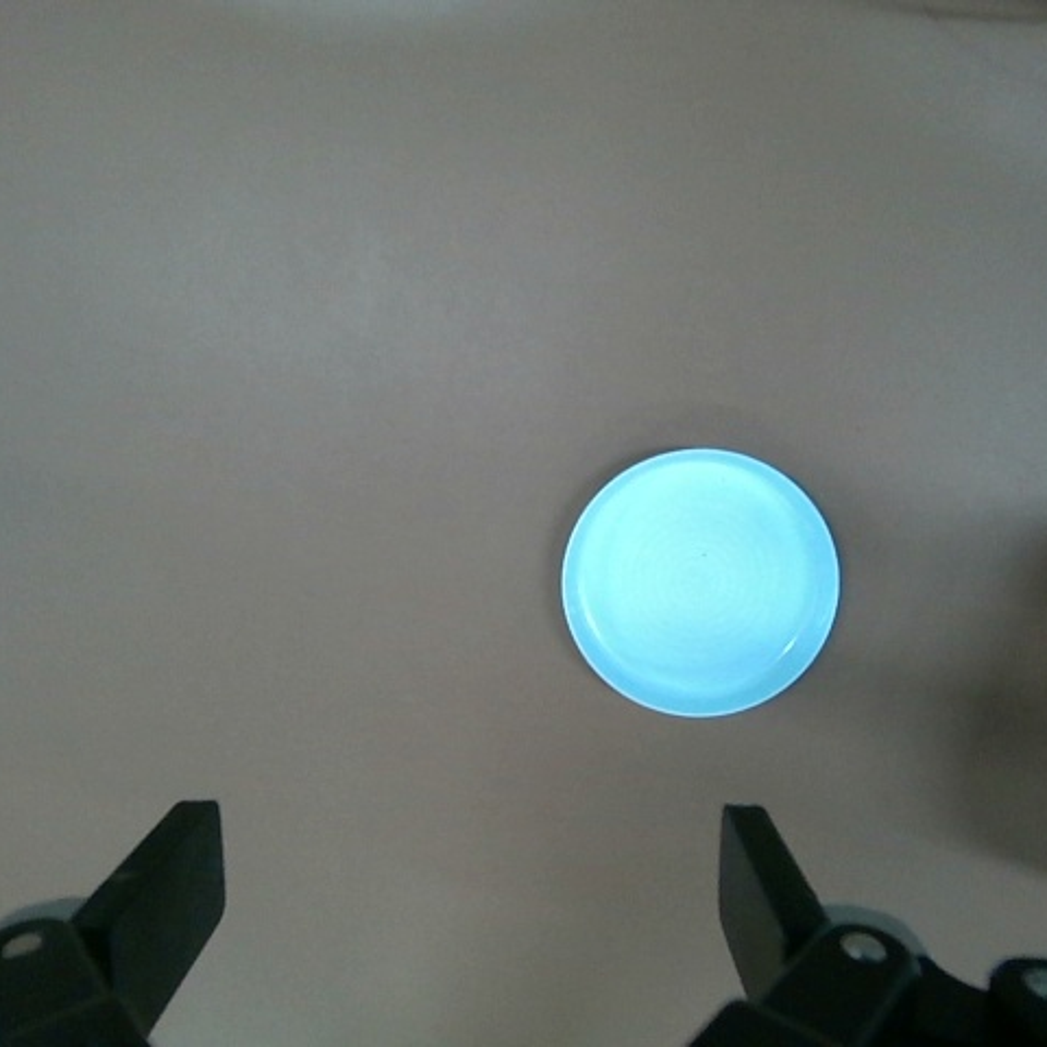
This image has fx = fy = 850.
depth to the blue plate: 0.59 meters
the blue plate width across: 0.19 meters
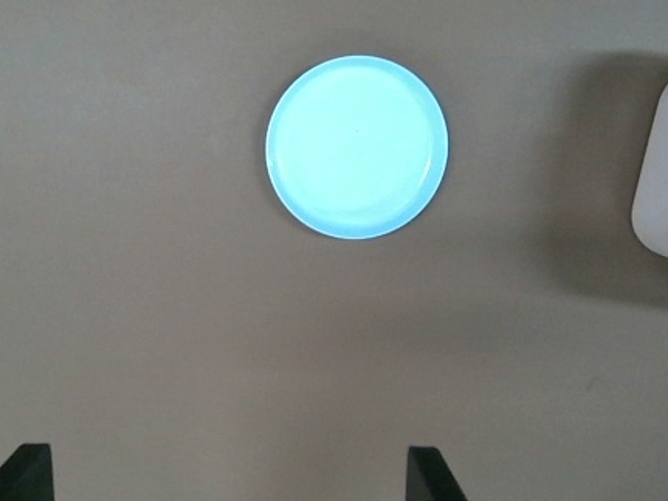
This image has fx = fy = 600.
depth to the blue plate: 0.62 meters
